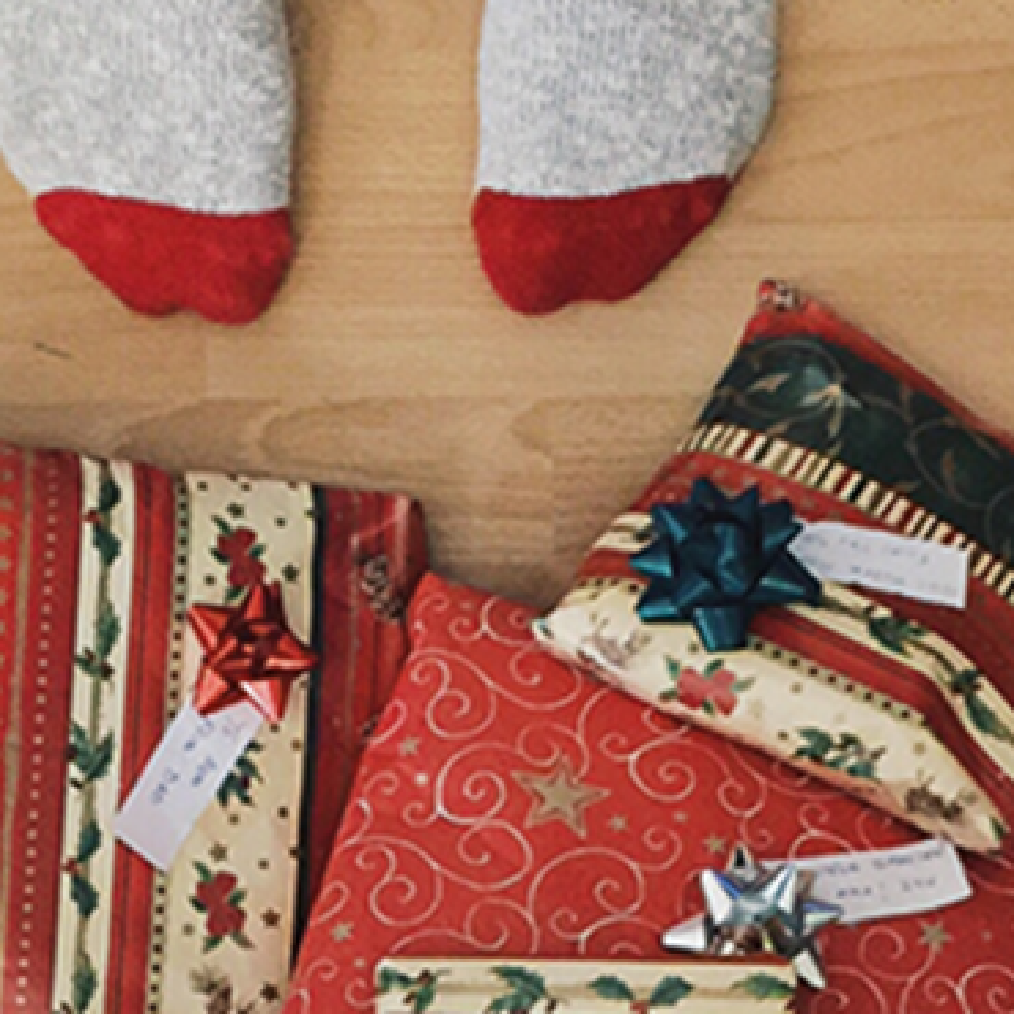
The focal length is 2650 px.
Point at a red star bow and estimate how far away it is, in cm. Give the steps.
Location: (248, 653)
Edges: (245, 700), (253, 585)
Span in the image = √((253 - 245)² + (700 - 585)²) = 115 px
Physical span ≈ 4.3 cm
Distance = focal length × physical span / span in the image = 2650 × 4.3 / 115 = 99.1 cm
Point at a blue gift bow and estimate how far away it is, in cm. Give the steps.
Location: (722, 565)
Edges: (639, 574), (787, 552)
Span in the image = √((787 - 639)² + (574 - 552)²) = 150 px
Physical span ≈ 5.4 cm
Distance = focal length × physical span / span in the image = 2650 × 5.4 / 150 = 95.4 cm
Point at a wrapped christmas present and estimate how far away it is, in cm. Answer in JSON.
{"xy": [861, 585], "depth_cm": 98.2}
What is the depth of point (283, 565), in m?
1.03
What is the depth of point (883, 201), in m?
1.08
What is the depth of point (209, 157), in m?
1.06
